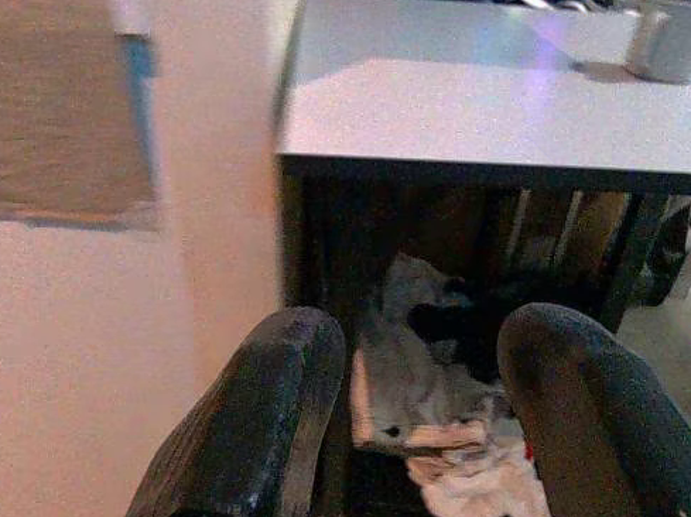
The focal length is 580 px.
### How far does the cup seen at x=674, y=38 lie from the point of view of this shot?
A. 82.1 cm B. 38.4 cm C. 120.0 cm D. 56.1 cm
D

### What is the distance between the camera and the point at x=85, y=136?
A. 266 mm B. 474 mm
B

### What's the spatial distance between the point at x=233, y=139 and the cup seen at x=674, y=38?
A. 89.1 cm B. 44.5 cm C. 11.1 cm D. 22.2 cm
B

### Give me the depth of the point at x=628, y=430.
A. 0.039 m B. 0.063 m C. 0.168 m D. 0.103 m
B

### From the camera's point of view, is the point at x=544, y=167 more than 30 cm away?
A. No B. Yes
B

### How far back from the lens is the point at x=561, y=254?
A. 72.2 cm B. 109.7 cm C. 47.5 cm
B

